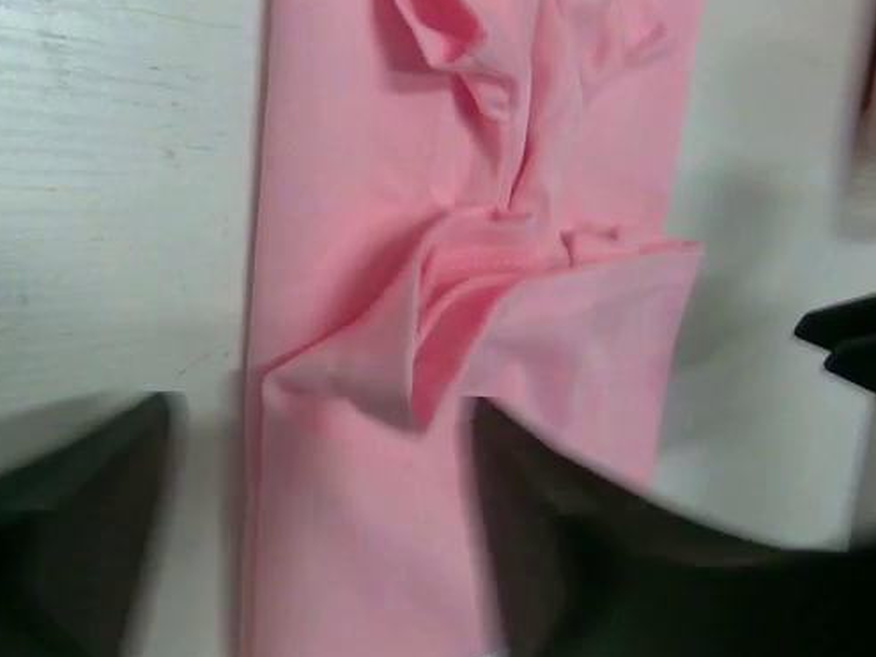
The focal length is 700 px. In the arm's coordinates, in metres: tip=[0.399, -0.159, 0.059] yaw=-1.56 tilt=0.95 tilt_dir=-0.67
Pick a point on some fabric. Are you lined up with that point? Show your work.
Fabric: pixel (480, 59)
Spot straight below the gripper: (211, 371)
Error right in the picture ≈ 0.089 m
Error up in the picture ≈ 0.085 m
Picture right, in the arm's axes = (cos(yaw), sin(yaw)) = (cos(-1.56), sin(-1.56)) = (0.011, -1.000)
Picture up, in the arm's axes = (-sin(yaw), cos(yaw)) = (1.000, 0.011)
Move = error right × picture right + error up × picture up = 0.089 × (0.011, -1.000) + 0.085 × (1.000, 0.011) = (0.086, -0.088) m
New position = tip + move = (0.399, -0.159) + (0.086, -0.088) = (0.485, -0.247) m
Distance to move = √(0.086² + (-0.088)²) = 0.123 m
Lined up (within 0.02 m)? 0.123 ≥ 0.02, so no
